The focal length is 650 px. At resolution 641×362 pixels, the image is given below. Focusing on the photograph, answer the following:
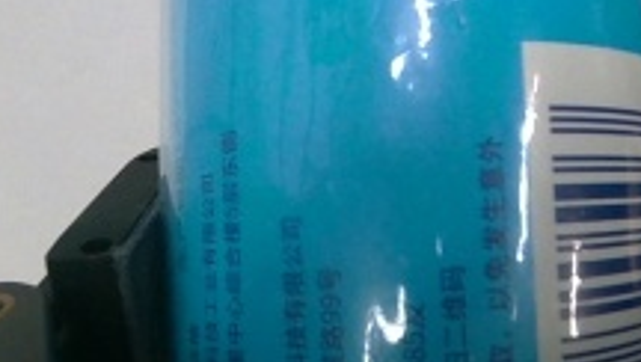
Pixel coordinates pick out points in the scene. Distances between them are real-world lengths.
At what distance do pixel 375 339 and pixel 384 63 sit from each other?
0.03 metres

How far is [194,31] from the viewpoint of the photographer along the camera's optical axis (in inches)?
3.06

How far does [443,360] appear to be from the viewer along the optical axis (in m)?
0.06

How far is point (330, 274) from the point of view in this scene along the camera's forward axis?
0.07 meters

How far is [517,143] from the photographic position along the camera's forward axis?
0.07 metres

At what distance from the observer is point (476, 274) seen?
64 mm

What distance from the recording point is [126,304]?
0.08m

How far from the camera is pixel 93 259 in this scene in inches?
2.95

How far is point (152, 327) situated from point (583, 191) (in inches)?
2.14

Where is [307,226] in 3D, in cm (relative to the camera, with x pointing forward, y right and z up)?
(6.7, -0.1, -0.5)

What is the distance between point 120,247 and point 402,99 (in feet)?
0.12

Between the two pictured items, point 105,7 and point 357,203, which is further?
point 105,7

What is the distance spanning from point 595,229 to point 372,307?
0.083 ft

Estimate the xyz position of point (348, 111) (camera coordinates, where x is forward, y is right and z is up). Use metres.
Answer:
(0.066, 0.003, 0.007)

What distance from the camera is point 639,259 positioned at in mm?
70

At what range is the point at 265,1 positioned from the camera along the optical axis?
71 millimetres

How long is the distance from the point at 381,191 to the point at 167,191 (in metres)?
0.03

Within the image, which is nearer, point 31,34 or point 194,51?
point 194,51

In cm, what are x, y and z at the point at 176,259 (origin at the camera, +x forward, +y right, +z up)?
(8.0, -1.8, -1.0)

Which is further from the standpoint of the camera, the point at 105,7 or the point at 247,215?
the point at 105,7
